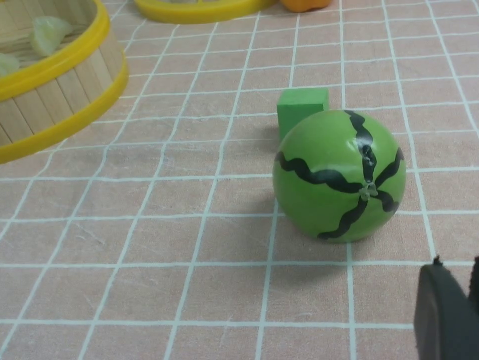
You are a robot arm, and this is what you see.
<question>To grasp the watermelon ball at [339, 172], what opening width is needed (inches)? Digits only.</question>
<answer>2.9</answer>
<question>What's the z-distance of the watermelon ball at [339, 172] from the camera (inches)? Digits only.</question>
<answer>9.1</answer>
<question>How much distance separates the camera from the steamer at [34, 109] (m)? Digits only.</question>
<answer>0.375</answer>
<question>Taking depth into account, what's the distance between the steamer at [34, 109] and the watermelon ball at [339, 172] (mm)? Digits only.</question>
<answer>279</answer>
